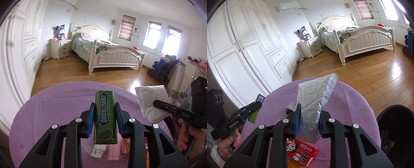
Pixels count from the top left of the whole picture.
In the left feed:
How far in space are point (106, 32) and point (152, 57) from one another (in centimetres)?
240.1

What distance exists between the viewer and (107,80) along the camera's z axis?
1.56 meters

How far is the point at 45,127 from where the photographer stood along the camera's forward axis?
5.96 inches

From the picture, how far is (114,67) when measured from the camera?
87.69 inches

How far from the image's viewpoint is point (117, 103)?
112mm

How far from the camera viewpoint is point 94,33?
2863 mm

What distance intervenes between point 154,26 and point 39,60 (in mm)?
4517

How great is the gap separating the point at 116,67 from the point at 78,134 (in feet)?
7.53

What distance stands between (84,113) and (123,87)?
142.1 cm

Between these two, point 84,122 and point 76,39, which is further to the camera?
point 76,39

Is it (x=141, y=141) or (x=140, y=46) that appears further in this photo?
(x=140, y=46)

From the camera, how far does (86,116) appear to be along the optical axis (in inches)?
3.41

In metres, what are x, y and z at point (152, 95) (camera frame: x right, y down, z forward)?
(0.123, 0.021, 0.176)

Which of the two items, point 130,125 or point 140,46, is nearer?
point 130,125

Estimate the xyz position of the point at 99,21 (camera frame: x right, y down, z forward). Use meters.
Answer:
(-0.177, -2.896, 2.682)

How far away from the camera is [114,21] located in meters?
2.97

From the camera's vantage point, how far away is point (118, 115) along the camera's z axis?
9.6cm
